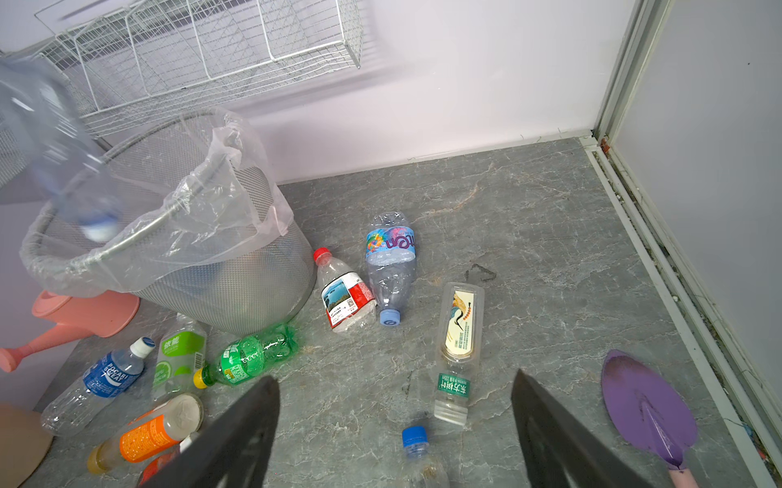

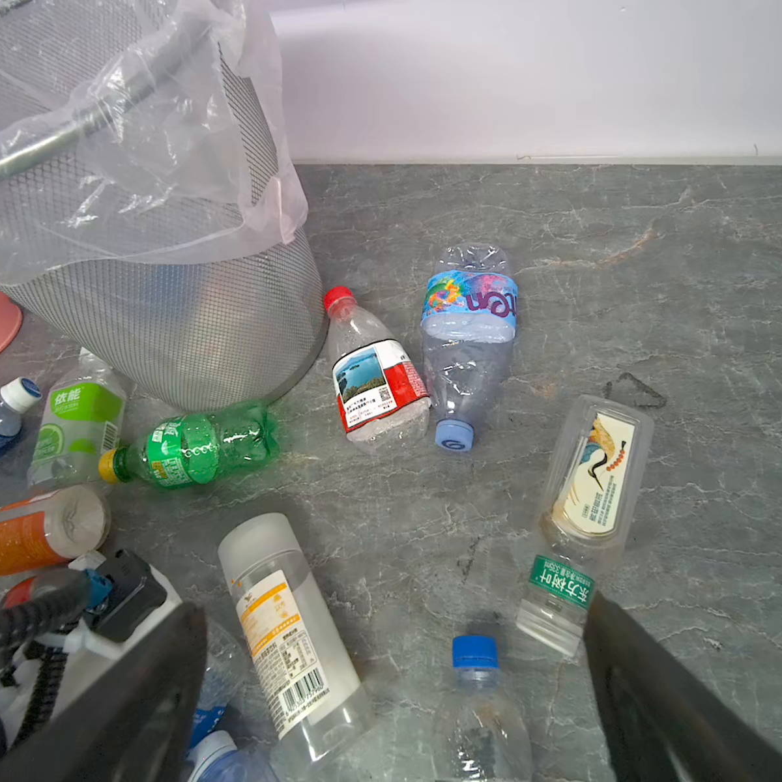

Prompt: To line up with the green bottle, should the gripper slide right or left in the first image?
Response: Left.

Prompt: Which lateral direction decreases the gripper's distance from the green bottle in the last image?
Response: Left.

